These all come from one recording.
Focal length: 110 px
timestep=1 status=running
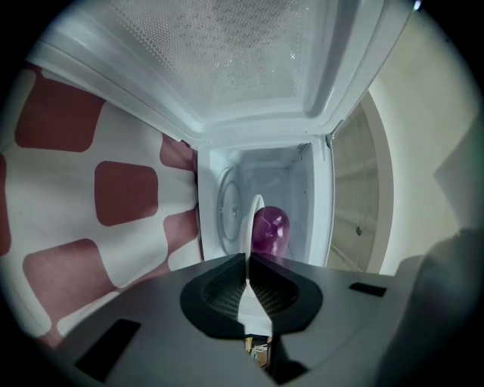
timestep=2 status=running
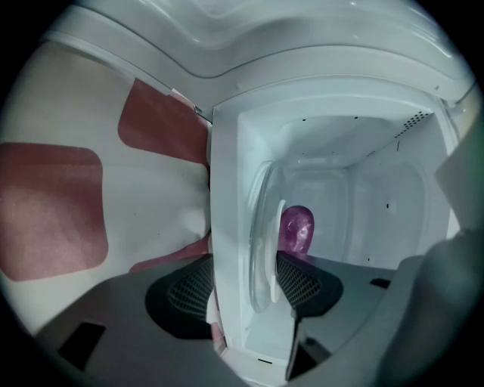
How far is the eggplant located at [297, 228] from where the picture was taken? 11.6 cm
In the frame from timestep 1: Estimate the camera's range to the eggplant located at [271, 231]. 10.8 cm
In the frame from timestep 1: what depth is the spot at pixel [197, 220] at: 22.7 cm
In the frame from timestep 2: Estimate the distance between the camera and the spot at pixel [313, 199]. 27.9 cm
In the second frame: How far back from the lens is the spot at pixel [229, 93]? 6.5 cm
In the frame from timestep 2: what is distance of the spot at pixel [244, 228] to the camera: 9.4 cm
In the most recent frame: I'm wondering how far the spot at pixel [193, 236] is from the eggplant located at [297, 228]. 10.7 cm
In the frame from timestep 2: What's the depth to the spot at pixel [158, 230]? 7.1 cm
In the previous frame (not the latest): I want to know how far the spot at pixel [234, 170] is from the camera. 31.1 cm
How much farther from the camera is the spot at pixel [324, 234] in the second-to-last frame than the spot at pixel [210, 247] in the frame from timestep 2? 4.3 cm
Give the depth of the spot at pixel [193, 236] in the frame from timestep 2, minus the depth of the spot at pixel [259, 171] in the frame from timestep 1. -33.0 cm
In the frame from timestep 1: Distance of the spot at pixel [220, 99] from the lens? 10.4 cm
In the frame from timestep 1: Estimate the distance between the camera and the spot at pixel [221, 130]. 14.6 cm
